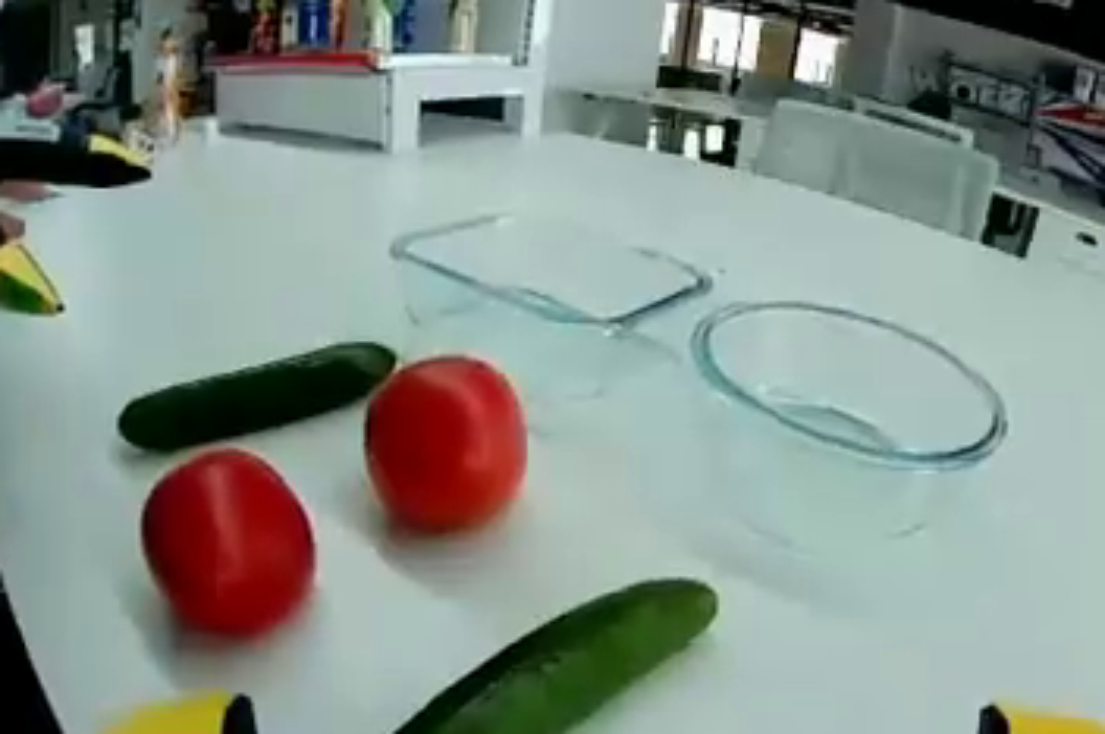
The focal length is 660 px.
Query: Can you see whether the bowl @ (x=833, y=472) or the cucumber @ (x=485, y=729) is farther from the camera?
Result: the bowl
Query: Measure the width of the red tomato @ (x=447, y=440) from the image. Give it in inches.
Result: about 2.7 in
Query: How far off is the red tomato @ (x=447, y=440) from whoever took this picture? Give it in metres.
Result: about 0.254 m
